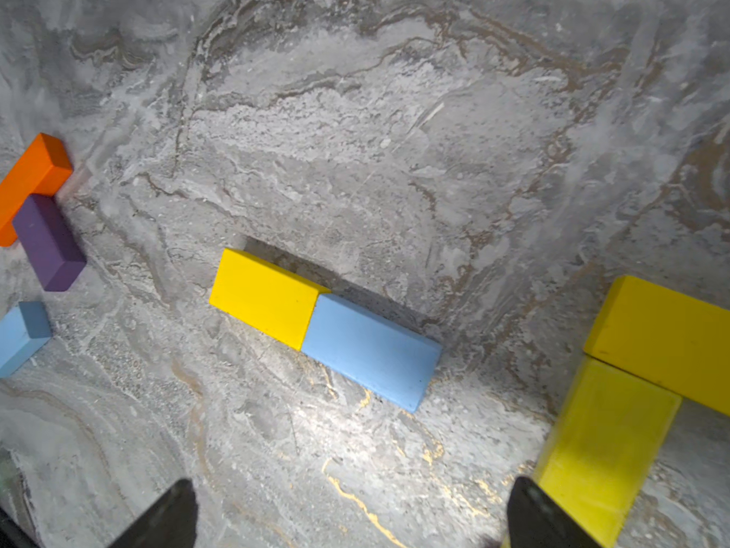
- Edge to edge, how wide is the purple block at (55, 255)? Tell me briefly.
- Around 1.3 inches across.
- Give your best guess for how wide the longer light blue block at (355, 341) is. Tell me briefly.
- Probably around 1.2 inches.
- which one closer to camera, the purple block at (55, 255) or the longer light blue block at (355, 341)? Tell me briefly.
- I'd say the longer light blue block.
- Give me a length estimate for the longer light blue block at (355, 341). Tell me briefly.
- It measures roughly 2.4 inches.
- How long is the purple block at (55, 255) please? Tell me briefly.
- About 2.6 inches.
